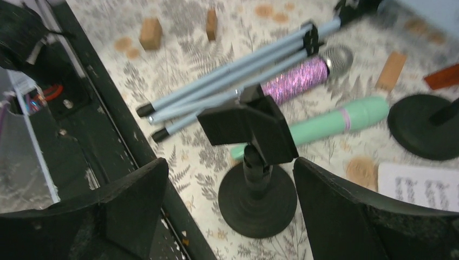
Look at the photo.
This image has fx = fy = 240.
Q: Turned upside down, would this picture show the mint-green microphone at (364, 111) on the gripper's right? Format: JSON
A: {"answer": "no"}
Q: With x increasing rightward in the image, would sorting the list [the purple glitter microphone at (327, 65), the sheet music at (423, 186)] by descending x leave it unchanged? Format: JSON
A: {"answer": "no"}
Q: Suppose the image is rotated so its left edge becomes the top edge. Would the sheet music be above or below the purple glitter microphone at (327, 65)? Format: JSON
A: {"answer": "below"}
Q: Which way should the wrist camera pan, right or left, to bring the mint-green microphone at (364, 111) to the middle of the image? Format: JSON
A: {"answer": "right"}
